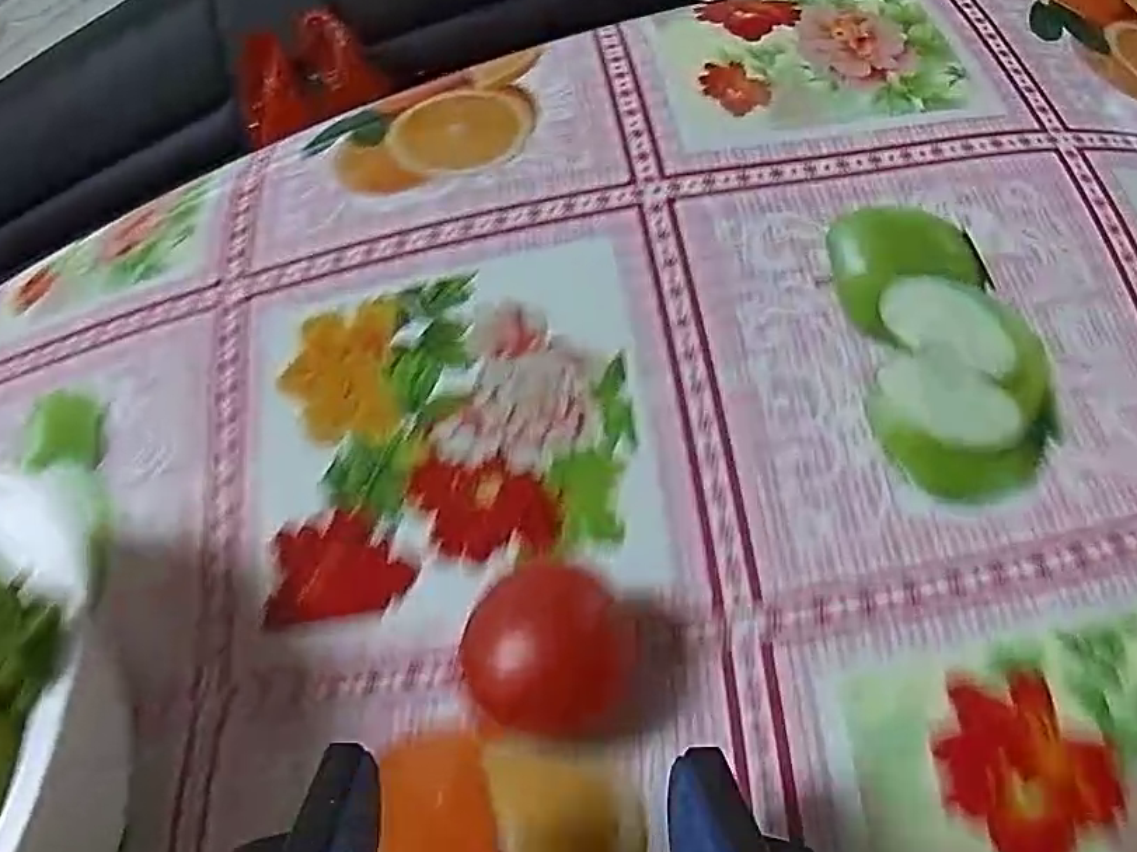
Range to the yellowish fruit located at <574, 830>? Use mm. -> approximately 150 mm
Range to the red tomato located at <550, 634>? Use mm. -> approximately 149 mm
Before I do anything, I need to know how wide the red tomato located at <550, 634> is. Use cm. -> approximately 3.0 cm
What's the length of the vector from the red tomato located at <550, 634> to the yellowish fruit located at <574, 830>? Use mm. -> approximately 36 mm
